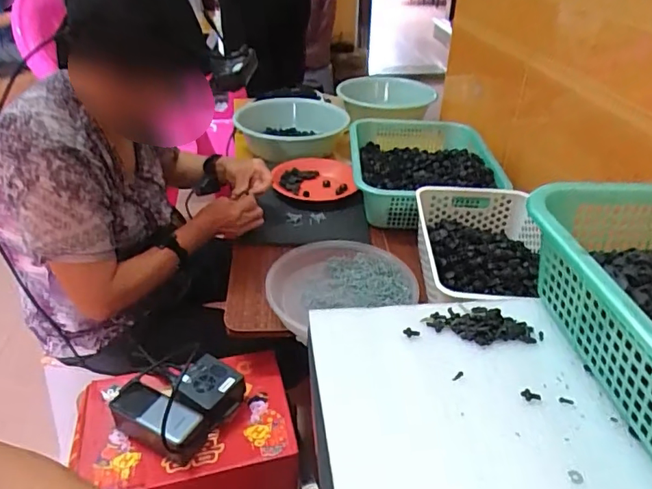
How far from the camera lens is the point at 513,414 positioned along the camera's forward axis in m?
0.387

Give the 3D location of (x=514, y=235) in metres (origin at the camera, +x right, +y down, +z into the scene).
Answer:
(0.358, -0.018, 0.973)

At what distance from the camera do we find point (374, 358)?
1.440ft

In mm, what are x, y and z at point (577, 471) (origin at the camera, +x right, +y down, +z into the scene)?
(171, 155, 350)

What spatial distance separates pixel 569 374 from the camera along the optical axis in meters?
0.424

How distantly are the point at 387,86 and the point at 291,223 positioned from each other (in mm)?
869

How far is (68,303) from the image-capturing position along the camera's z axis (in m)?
0.920

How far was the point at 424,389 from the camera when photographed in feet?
1.349

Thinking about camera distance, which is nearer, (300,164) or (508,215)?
(508,215)

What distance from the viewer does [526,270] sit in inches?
33.07

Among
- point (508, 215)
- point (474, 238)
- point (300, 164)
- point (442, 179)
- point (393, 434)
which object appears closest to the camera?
point (393, 434)

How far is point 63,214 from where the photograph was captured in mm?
794

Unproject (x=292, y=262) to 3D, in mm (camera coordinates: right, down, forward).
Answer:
(-59, 32, 907)

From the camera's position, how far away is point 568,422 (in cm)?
38.4

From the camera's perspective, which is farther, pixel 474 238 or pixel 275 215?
pixel 275 215

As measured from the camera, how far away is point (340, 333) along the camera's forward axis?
464 millimetres

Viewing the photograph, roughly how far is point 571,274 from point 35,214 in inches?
29.11

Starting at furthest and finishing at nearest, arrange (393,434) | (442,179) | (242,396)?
(442,179)
(242,396)
(393,434)

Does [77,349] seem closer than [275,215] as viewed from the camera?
Yes

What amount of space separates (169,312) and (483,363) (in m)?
0.738

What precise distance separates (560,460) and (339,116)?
1.337m

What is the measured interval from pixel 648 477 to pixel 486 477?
11.2 centimetres

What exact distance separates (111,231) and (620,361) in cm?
75.8
